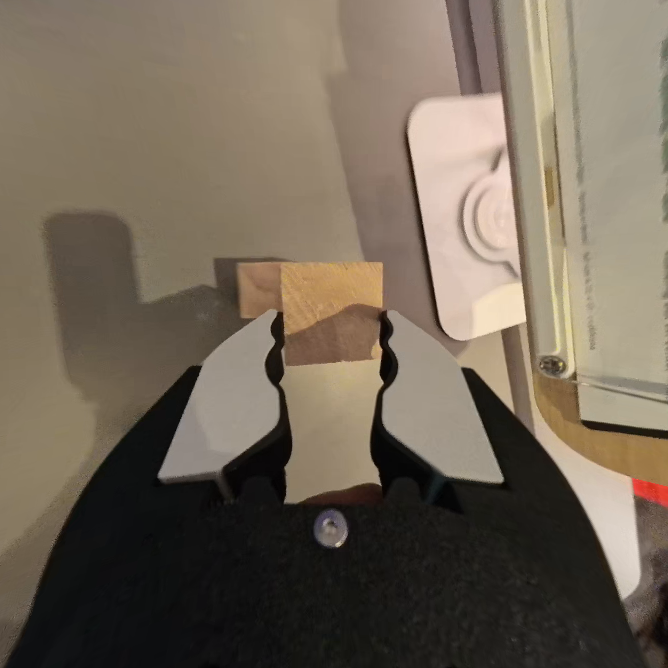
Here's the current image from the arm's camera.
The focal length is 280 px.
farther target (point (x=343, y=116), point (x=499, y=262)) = Point (x=499, y=262).
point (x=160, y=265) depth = 21.5 cm.
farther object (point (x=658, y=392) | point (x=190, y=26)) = Point (x=190, y=26).
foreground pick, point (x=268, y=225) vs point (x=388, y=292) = Point (x=268, y=225).
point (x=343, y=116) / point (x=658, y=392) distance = 28.6 cm.
